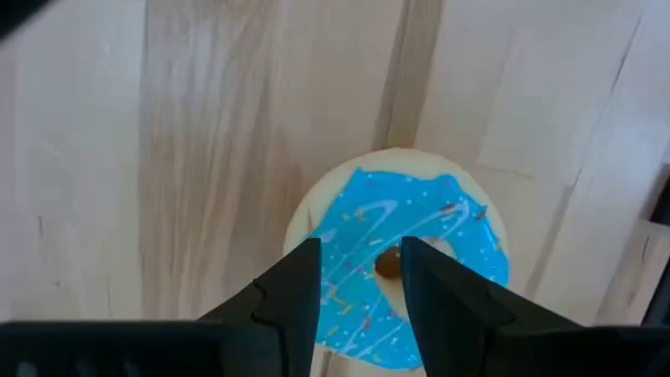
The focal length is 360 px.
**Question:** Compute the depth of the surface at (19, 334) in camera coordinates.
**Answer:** 3.4 centimeters

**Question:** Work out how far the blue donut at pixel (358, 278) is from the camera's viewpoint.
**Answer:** 11.7 centimeters

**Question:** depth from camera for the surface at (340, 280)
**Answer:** 11.7 centimeters

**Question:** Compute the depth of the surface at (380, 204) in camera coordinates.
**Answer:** 11.3 centimeters

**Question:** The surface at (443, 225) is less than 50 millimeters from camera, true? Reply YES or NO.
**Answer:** NO

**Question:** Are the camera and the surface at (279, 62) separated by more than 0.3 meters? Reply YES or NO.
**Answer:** NO

